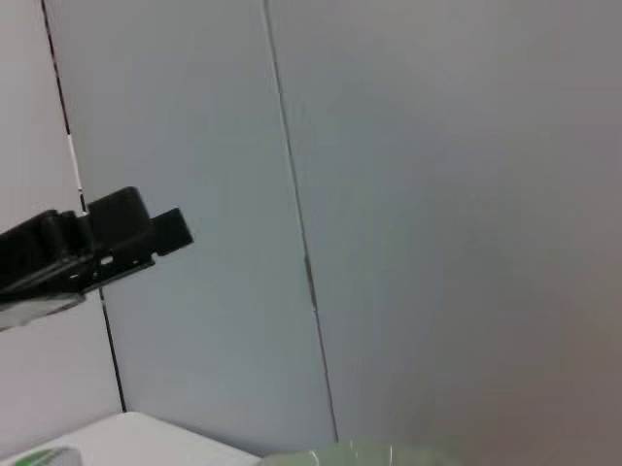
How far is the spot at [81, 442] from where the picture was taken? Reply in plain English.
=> The depth of the spot at [81, 442] is 74.5 cm.
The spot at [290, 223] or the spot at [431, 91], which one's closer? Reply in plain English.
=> Between the spot at [431, 91] and the spot at [290, 223], the one that comes first in depth is the spot at [431, 91].
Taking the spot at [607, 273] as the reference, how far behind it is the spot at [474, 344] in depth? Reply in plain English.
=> The range offset of the spot at [474, 344] beyond the spot at [607, 273] is 7.5 cm.
